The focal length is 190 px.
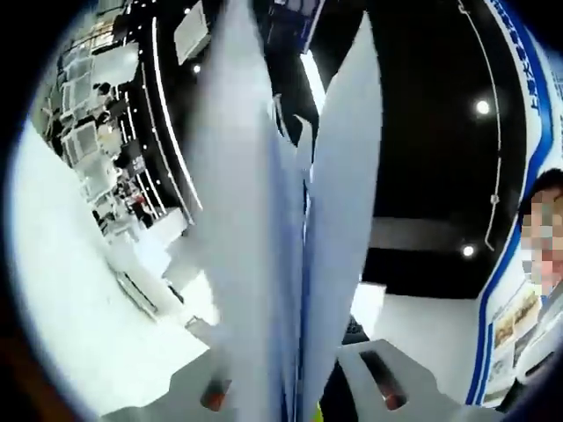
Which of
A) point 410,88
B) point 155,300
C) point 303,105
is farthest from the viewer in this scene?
point 303,105

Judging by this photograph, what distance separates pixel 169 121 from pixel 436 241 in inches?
206.07

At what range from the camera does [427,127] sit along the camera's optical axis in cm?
136.1

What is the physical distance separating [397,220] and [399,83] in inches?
62.78

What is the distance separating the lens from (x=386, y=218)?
7.011 ft

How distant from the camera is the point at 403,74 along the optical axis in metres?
1.23

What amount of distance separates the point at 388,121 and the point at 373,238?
1.52 meters

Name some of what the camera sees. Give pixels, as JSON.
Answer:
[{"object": "white table", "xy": [70, 308]}]

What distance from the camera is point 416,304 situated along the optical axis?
82.10 inches

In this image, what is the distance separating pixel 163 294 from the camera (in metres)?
0.57

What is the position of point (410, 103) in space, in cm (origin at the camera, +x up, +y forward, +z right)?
(107.7, 134.9, 111.2)

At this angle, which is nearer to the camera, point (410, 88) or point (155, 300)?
point (155, 300)

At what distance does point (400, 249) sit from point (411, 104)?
1.82 metres

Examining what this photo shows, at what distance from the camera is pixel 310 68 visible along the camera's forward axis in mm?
1263

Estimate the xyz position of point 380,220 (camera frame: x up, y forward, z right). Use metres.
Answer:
(-0.100, 2.191, 1.046)

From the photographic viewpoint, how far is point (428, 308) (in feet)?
6.30

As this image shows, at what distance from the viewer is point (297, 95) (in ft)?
6.20
